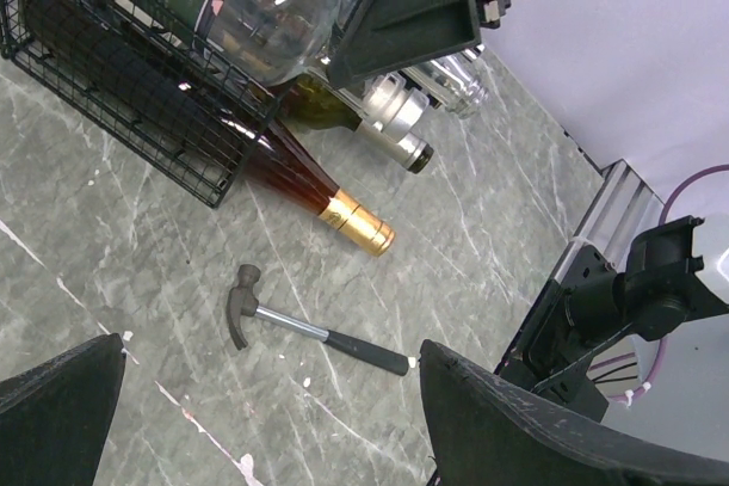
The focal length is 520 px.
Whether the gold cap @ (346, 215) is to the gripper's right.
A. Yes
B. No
A.
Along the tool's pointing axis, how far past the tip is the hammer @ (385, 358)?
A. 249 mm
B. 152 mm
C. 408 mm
B.
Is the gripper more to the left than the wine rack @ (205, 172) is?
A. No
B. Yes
A.
